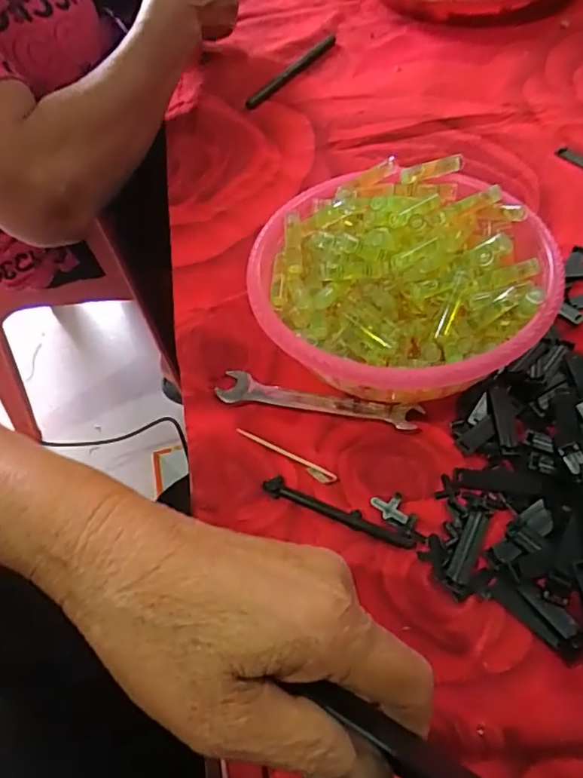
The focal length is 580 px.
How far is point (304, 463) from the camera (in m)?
0.313
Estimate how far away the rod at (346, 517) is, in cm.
29.4
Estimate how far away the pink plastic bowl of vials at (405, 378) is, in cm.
34.4
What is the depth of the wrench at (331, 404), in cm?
33.6
